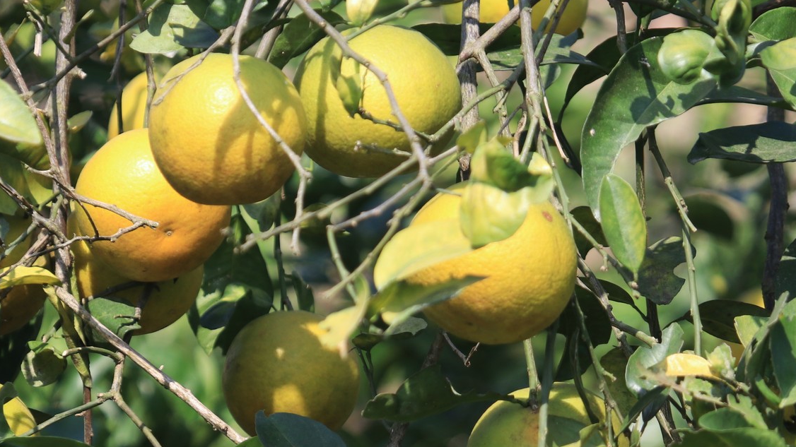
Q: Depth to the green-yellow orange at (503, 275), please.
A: 738 mm
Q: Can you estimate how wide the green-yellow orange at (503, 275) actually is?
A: 65 mm
